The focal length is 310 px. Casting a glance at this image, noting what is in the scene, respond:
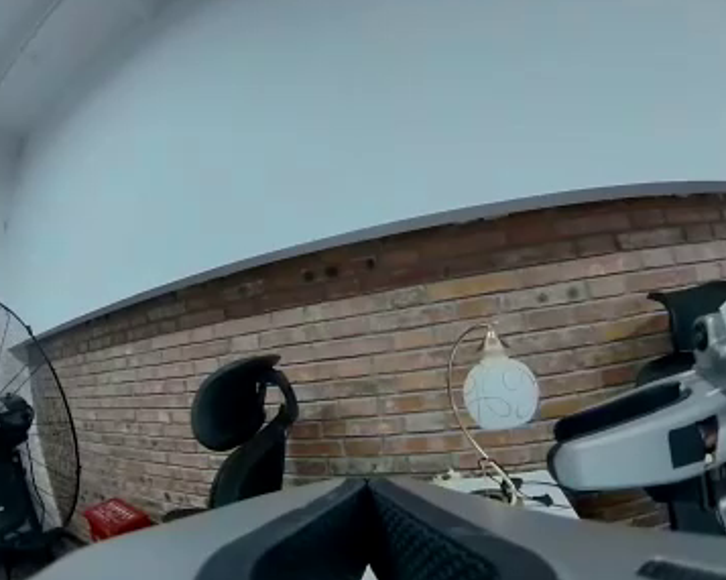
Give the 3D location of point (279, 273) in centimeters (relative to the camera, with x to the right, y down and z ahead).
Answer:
(-26.4, -5.4, 96.1)

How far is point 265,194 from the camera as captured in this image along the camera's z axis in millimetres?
846

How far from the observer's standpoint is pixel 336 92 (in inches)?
32.40

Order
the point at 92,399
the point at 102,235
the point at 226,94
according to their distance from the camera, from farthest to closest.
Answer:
the point at 92,399
the point at 102,235
the point at 226,94

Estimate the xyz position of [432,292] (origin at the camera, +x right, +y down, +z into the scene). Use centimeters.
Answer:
(18.9, 0.4, 82.7)

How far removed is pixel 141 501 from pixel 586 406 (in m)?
1.82

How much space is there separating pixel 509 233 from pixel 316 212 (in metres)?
0.52

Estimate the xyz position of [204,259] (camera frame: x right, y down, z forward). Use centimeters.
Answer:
(-48.2, -10.1, 88.3)

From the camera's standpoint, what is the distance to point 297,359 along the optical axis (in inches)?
35.71

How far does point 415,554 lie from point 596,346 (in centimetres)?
87.0

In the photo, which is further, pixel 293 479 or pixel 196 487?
pixel 196 487

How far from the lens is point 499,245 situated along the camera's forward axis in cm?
79.4

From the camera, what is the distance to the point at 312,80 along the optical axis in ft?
2.79

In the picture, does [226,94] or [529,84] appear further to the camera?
[226,94]

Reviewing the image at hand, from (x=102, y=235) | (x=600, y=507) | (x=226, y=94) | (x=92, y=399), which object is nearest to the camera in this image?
(x=600, y=507)

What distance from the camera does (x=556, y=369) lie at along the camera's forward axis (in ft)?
2.33

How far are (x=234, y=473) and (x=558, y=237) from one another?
3.005 ft

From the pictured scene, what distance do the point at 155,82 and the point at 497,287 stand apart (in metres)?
1.59

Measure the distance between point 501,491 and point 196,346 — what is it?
1.06 m

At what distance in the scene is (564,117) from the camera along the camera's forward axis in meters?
0.65

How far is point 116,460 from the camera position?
1112mm

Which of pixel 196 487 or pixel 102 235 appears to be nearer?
pixel 196 487

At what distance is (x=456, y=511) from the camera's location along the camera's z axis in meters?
0.07
